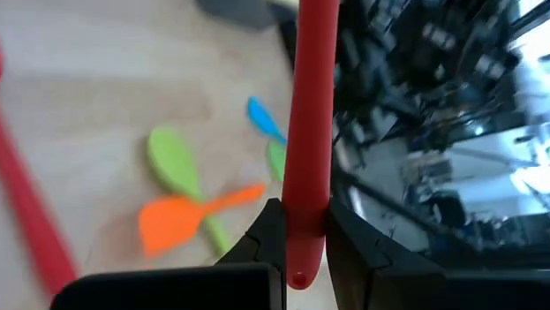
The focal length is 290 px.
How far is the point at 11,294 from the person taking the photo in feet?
0.52

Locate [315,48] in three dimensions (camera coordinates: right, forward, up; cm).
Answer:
(1.3, 9.5, 3.5)

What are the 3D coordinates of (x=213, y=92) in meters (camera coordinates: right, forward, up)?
(-0.077, 0.357, 0.078)

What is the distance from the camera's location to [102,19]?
252 mm

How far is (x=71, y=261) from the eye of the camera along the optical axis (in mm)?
181

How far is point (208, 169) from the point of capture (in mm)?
315

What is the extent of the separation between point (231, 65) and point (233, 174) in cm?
16.2

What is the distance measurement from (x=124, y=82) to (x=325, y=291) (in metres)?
0.42

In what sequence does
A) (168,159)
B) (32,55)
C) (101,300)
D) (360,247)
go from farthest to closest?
(168,159), (32,55), (360,247), (101,300)

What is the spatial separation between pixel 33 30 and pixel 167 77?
0.11 meters

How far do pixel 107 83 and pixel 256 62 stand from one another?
0.898 ft

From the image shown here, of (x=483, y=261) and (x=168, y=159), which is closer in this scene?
(x=168, y=159)

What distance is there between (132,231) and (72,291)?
0.21 meters

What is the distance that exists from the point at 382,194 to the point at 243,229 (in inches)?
13.39

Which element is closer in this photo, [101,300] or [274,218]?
[101,300]

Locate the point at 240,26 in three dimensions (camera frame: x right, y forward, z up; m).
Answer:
(-0.054, 0.452, 0.202)

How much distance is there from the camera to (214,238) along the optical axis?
291 millimetres

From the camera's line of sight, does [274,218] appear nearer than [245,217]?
Yes

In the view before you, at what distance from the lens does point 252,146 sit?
39.7cm

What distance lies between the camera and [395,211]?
55.5cm

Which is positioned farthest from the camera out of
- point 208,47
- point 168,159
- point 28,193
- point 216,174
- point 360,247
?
point 208,47

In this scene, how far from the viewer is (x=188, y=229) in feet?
0.79

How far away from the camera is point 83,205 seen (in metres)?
0.20
